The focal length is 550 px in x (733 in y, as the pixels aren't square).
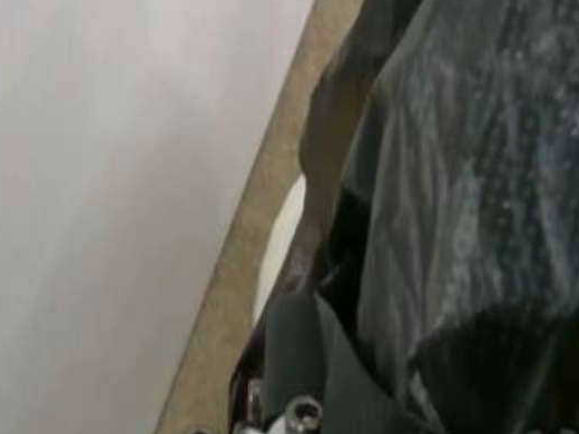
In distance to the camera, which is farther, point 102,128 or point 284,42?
point 284,42

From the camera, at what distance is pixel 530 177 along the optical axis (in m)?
0.08

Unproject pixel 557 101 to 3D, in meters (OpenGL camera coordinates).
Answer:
(0.041, 0.013, -0.084)

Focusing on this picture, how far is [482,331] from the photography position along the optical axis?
85 mm

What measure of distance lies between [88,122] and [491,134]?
0.746 ft

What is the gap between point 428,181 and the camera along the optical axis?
0.308 feet

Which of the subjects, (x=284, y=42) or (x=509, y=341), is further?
(x=284, y=42)

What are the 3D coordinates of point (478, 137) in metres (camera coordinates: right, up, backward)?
(0.030, 0.009, -0.087)

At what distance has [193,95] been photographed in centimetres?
36.5

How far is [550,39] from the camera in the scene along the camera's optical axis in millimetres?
86

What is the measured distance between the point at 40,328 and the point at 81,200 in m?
0.05

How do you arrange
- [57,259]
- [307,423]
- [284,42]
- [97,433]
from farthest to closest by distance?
[284,42] > [97,433] > [57,259] > [307,423]

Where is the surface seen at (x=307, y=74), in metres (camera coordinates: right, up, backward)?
(0.019, 0.107, -0.560)

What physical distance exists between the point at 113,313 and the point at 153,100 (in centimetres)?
9.6

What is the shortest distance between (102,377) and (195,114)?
0.14 meters

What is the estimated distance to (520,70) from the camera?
86 mm

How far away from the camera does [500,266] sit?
3.27 inches

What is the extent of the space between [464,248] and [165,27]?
271 millimetres

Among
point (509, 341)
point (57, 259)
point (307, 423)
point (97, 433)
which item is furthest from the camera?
point (97, 433)

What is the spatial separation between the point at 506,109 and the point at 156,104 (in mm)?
266

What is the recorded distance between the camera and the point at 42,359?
262 mm

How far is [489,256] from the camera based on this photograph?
8.3 cm

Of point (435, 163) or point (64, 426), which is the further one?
point (64, 426)
